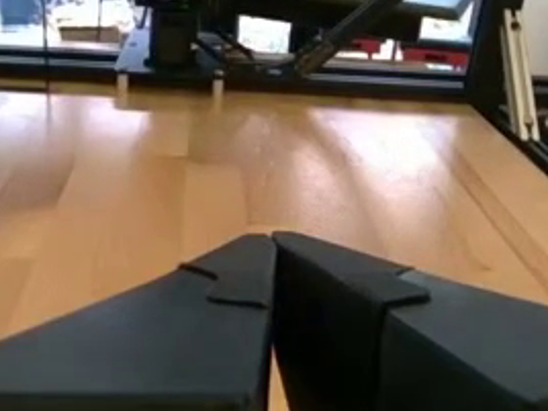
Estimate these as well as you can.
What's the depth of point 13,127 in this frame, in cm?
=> Its depth is about 61.4 cm.
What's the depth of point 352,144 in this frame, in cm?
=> Its depth is about 66.5 cm.
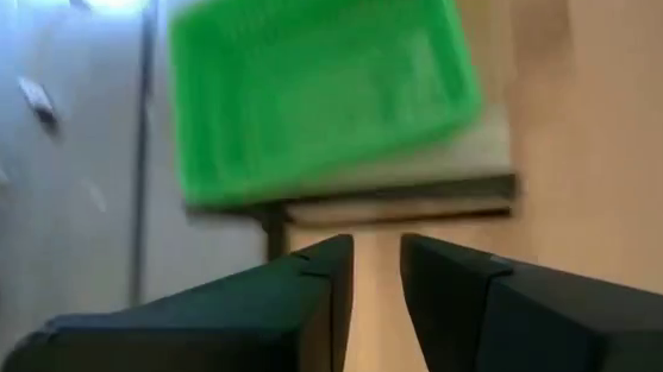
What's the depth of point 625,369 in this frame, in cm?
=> Its depth is about 3.9 cm.
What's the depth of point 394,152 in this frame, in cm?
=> Its depth is about 19.8 cm.
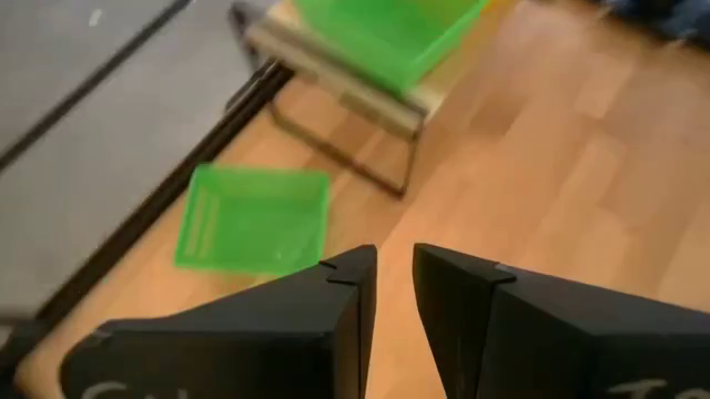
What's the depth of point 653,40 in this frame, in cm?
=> Its depth is about 53.4 cm.
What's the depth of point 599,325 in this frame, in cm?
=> Its depth is about 4.3 cm.
